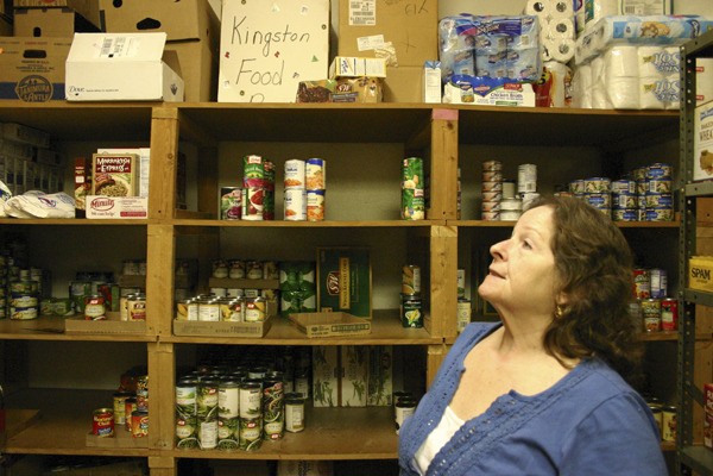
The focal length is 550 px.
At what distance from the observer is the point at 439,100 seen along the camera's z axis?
212 cm

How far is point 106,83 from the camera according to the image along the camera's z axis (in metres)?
2.01

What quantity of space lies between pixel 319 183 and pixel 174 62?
2.55ft

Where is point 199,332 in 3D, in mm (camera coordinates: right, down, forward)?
(-590, 354, 2047)

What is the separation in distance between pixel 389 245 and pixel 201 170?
98 cm

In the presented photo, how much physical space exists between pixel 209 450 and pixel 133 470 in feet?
1.59

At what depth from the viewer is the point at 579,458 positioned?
107cm

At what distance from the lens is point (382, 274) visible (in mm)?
2682

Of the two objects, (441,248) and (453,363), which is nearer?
(453,363)

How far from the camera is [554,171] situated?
8.86 ft

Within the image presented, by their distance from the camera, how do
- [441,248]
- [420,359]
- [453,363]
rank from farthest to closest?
[420,359], [441,248], [453,363]

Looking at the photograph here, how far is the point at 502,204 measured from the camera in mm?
2139

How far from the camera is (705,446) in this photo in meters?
1.73

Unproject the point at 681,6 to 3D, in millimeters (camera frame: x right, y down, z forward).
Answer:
(1599, -1137, 2688)

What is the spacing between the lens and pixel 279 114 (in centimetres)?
214

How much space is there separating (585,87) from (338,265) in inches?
50.0

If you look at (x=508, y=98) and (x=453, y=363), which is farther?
(x=508, y=98)

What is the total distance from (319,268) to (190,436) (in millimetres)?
854

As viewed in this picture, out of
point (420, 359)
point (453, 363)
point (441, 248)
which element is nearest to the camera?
point (453, 363)

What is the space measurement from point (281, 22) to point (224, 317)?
4.03 feet

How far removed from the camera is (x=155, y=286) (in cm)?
204

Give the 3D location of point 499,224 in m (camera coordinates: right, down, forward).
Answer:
(0.54, -0.05, 2.05)
